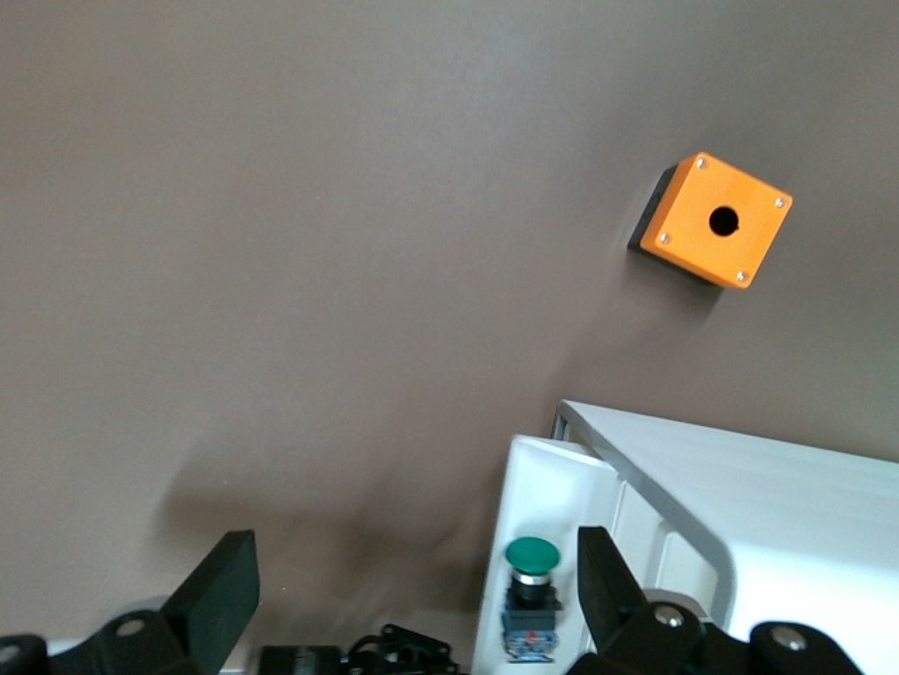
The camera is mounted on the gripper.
To grasp the green button, the jaws have to slide right.
Distance from the fingertips to the orange box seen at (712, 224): 33.4 centimetres.
Ignoring sideways offset, the green button is ahead of the fingertips along the gripper's axis by 19.9 centimetres.
